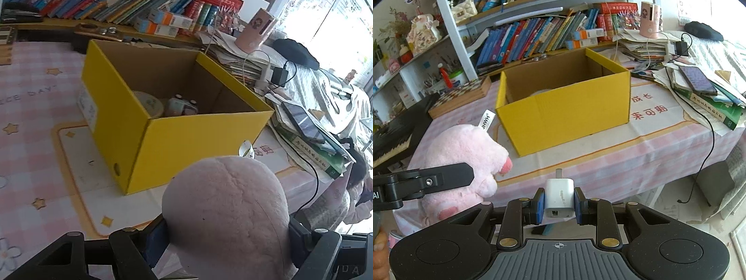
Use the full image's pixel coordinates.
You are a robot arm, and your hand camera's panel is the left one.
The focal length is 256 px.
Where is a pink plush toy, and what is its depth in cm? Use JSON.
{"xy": [227, 217], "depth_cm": 11.2}
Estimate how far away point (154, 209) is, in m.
0.31
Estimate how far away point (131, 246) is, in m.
0.09
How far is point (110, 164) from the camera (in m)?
0.32
